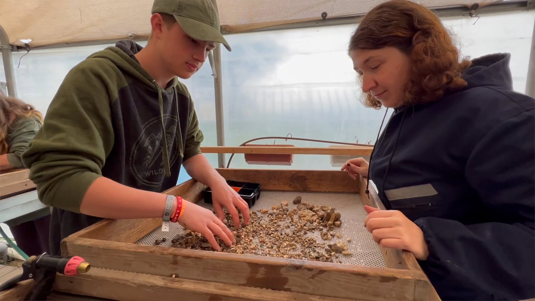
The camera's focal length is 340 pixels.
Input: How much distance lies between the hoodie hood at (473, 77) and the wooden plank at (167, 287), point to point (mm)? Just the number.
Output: 953
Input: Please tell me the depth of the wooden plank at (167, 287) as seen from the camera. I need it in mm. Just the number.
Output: 727
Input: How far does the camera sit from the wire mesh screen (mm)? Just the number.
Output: 1136
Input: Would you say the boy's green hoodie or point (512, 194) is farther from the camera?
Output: boy's green hoodie
